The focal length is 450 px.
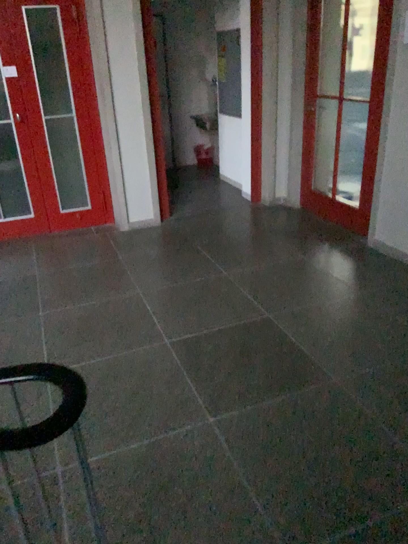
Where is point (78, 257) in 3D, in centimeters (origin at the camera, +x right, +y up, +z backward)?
(-105, 8, -385)

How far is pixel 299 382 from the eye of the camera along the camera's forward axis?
2270 mm

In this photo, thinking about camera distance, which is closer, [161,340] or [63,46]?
[161,340]

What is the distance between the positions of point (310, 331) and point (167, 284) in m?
1.12

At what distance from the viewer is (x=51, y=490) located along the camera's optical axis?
69.0 inches

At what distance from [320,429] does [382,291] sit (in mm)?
1400

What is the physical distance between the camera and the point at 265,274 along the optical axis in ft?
11.1

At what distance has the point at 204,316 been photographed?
2.89m

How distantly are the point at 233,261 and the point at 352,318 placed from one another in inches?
45.1

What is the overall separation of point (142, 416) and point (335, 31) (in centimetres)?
356

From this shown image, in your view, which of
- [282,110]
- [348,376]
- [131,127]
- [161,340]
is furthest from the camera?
[282,110]

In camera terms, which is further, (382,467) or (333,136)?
(333,136)

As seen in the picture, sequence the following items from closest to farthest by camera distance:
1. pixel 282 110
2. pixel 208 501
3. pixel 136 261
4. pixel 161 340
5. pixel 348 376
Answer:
pixel 208 501 → pixel 348 376 → pixel 161 340 → pixel 136 261 → pixel 282 110

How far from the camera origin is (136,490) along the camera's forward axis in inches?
69.0

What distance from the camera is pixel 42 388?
227cm

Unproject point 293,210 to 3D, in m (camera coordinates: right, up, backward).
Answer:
(0.94, 0.58, -4.73)

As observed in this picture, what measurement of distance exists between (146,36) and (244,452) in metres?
3.59

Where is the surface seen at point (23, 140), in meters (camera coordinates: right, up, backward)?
(-1.61, 1.13, -4.07)

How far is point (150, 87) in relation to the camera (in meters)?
4.18

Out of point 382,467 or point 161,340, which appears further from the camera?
point 161,340

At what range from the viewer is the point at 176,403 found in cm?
218

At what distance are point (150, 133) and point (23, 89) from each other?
1149mm

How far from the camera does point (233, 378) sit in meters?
2.33
